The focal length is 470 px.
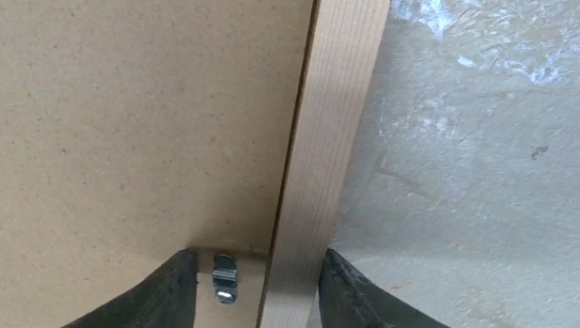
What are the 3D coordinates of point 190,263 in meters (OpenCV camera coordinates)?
(-0.028, 0.028, 0.127)

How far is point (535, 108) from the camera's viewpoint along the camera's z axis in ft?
0.427

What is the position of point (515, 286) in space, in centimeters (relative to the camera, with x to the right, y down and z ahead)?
(7.7, 4.2, 16.2)

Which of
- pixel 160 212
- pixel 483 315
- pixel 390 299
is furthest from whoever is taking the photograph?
pixel 483 315

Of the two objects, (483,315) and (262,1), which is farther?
(483,315)

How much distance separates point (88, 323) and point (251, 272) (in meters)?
0.076

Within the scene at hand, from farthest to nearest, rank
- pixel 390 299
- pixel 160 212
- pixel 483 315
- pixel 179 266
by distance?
pixel 483 315, pixel 160 212, pixel 179 266, pixel 390 299

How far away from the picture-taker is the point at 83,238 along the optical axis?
147 mm

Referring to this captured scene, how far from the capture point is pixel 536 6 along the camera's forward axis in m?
0.118

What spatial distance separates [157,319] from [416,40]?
92 millimetres

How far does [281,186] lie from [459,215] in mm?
58

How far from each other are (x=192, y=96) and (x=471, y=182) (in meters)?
0.086

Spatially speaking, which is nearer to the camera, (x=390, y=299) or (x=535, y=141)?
(x=390, y=299)

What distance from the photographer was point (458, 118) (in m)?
0.132

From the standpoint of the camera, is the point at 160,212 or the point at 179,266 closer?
the point at 179,266

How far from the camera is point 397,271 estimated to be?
0.160m

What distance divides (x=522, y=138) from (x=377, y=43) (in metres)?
0.055

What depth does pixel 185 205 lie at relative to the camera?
141mm

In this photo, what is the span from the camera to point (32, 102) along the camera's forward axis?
0.408 feet

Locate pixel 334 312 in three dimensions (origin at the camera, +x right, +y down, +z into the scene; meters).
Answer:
(0.011, 0.038, 0.117)

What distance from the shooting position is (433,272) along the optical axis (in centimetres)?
16.0

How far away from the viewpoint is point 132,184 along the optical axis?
0.451 feet

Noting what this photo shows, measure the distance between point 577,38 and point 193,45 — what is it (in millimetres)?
97
